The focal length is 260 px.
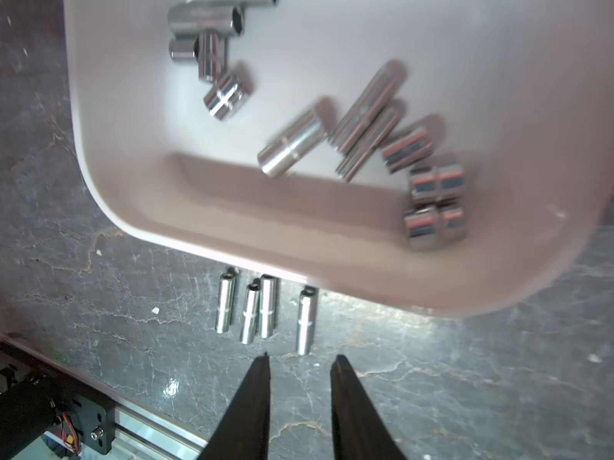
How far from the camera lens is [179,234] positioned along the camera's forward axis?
14.9cm

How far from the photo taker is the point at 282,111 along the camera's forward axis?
0.18m

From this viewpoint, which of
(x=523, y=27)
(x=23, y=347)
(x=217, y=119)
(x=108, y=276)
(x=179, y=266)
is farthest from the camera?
(x=23, y=347)

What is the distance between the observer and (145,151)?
187mm

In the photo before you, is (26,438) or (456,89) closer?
(456,89)

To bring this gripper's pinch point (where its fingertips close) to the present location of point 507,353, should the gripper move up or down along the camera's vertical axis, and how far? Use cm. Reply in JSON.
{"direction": "down", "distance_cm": 2.6}

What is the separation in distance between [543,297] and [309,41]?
0.21 metres

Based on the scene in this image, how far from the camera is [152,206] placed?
0.17 metres

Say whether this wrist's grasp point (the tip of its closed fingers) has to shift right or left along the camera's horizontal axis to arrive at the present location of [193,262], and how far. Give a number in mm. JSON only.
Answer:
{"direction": "left", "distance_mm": 99}

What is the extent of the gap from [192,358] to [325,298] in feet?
0.50

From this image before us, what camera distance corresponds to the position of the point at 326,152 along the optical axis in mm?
175

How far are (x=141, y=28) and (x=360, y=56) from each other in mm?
146

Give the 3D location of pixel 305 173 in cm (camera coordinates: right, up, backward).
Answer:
(-0.1, 3.7, -18.2)

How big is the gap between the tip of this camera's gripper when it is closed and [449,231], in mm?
111

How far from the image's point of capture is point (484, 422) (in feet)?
0.62

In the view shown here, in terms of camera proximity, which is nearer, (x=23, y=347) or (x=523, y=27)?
(x=523, y=27)

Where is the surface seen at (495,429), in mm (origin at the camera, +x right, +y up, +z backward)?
(131, -130, -188)

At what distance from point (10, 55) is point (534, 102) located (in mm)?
431

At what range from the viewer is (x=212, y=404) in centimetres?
25.5

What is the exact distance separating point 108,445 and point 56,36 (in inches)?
16.22

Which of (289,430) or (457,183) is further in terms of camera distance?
(289,430)

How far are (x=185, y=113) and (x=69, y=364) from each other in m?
0.33

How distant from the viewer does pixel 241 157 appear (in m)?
0.19

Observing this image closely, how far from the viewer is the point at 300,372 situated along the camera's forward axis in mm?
221

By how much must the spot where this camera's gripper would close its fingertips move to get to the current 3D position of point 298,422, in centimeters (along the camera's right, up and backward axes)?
(-0.5, -11.0, -13.6)

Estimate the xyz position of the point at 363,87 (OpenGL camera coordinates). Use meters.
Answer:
(0.035, 0.083, -0.161)

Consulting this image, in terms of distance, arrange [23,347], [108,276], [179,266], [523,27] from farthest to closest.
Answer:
[23,347] → [108,276] → [179,266] → [523,27]
